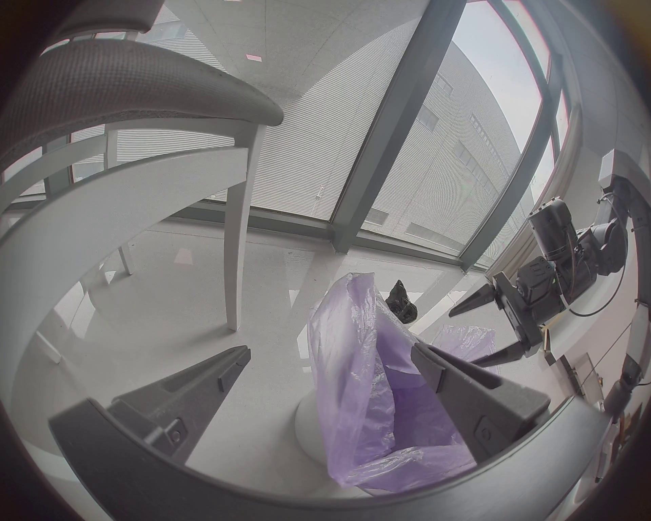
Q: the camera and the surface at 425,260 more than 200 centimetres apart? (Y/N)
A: N
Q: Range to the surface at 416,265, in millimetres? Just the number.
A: 1085
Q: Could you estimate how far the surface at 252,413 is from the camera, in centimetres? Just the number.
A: 26
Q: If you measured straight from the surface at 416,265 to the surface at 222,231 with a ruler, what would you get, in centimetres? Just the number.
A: 112
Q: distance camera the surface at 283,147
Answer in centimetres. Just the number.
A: 60
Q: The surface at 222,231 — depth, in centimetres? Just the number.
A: 64
